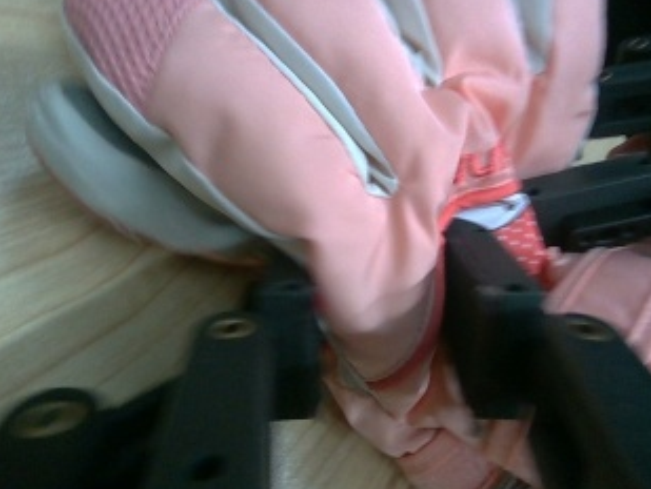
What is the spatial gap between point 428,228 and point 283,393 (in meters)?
0.039

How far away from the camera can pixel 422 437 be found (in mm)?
95

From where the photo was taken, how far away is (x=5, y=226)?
0.089 metres

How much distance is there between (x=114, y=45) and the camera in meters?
0.069

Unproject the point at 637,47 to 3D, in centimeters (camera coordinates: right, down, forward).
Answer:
(9.7, -6.1, 13.8)

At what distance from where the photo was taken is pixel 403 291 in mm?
82

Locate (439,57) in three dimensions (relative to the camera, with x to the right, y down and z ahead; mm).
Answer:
(21, -35, 84)

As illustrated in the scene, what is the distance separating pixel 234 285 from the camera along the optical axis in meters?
0.100

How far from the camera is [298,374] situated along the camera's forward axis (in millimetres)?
78

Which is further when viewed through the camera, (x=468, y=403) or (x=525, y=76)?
(x=525, y=76)

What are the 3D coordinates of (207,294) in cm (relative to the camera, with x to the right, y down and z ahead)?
(-2.7, 1.1, 10.6)

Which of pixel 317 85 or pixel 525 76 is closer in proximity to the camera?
pixel 317 85

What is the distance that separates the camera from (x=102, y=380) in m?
0.089

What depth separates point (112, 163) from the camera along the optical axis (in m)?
0.077

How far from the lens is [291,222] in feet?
0.250

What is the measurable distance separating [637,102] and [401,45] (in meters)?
0.095

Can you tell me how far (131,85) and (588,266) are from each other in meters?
0.091

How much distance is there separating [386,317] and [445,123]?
0.122 ft

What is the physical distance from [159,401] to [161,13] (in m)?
0.057

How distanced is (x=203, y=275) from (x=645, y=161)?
3.85 inches
